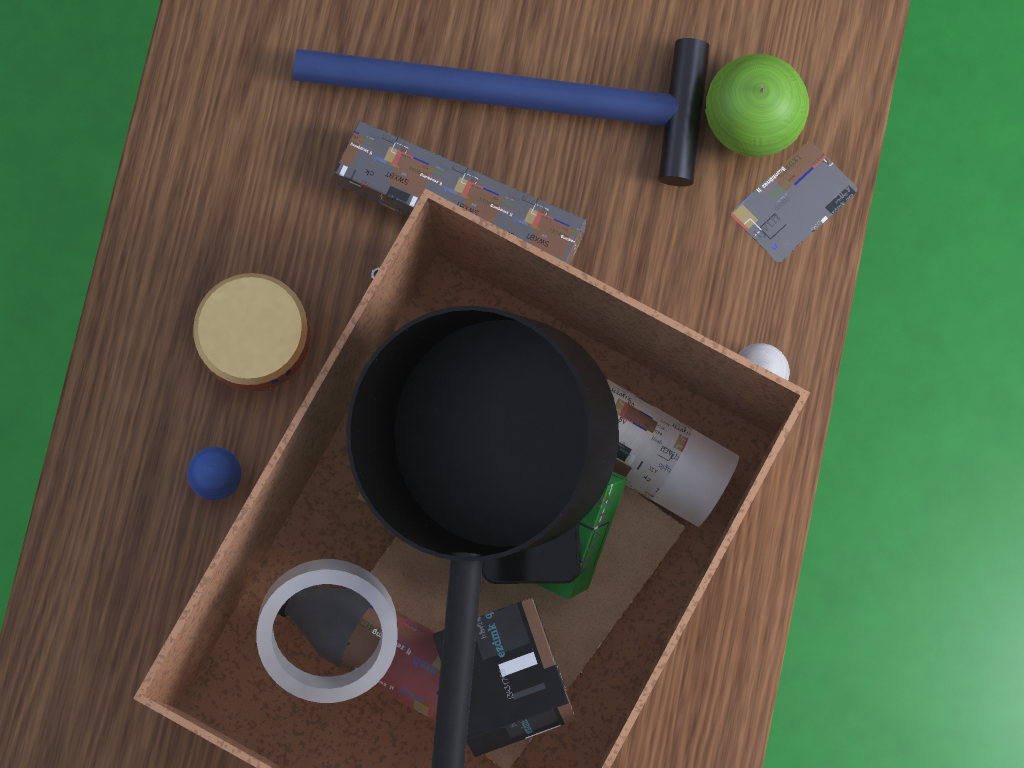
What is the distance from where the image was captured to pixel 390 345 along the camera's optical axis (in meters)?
1.61

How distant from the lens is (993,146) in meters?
2.74

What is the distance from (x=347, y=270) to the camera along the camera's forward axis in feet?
5.99

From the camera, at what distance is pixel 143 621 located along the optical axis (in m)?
1.78

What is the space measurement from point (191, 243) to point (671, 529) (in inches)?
16.78

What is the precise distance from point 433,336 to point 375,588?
7.05 inches

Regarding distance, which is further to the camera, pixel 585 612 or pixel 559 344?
pixel 585 612

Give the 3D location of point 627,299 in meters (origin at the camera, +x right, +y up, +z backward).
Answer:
(0.079, 0.058, -1.646)

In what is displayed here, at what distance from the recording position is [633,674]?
5.788 feet

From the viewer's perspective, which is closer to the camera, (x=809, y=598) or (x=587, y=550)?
(x=587, y=550)

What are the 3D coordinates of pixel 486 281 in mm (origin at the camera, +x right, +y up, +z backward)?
(-19, 78, -1818)

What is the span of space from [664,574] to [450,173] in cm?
33.9

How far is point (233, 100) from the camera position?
1.85 meters

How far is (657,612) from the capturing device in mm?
1773

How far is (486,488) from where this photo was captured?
1682mm

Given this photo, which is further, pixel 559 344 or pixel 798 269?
pixel 798 269

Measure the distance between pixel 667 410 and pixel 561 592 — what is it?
183 mm

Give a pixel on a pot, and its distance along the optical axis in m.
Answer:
(478, 459), 1.684 m
